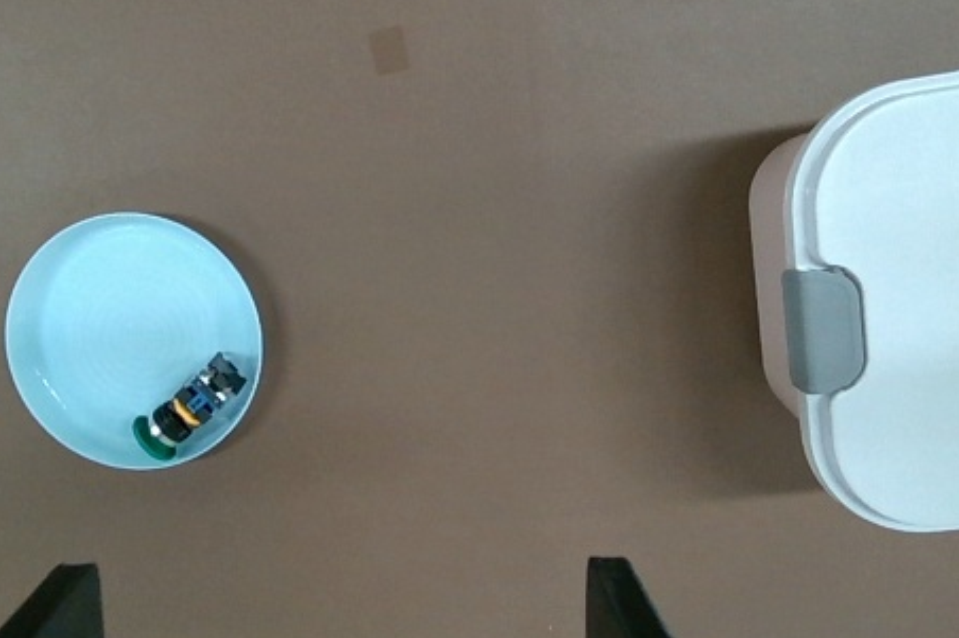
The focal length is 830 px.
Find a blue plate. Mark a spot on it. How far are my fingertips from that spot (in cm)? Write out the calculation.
Where the fingertips would meet: at (349, 576), depth: about 16.4 cm
Blue plate: at (128, 299), depth: about 59.2 cm
Ahead = object depth - fingertip depth = 59.2 - 16.4 = 42.8 cm
Right of the fingertips: about -18.6 cm
Down from the fingertips: about -3.7 cm
Straight-line distance = sqrt(ahead^2 + right^2 + down^2) = sqrt(42.8^2 + (-18.6)^2 + (-3.7)^2) = 46.8 cm
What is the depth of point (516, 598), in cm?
60.2
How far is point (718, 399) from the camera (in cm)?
57.7
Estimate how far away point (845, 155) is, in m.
0.41
